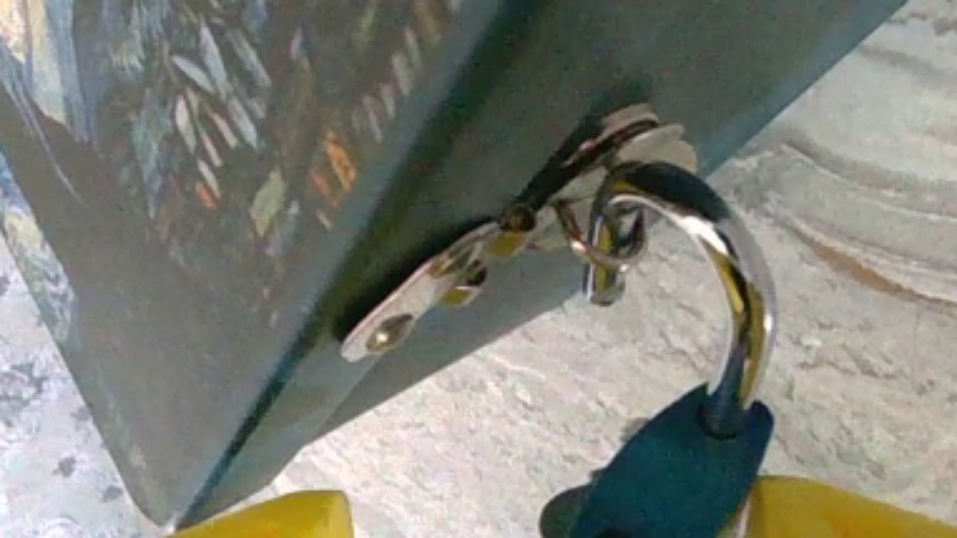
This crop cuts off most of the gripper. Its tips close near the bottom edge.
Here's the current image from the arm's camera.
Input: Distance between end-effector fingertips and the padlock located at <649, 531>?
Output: Approximately 13 millimeters
